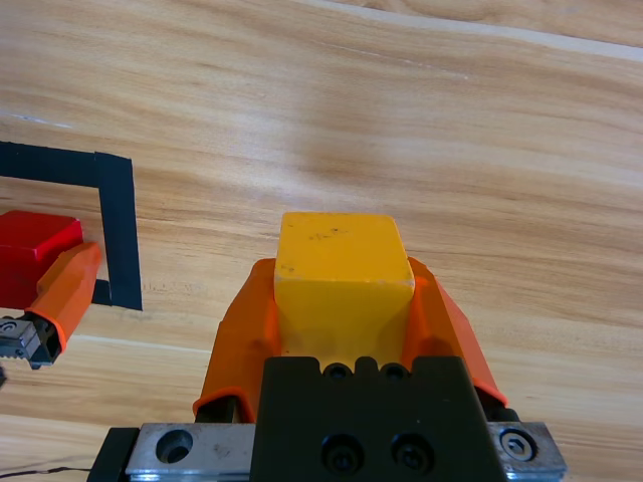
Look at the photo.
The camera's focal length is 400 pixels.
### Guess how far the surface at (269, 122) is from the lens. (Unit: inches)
Around 8.0 inches

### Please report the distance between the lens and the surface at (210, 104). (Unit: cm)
Around 19.9 centimeters

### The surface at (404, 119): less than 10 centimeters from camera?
No

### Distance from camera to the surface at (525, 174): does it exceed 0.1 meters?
Yes

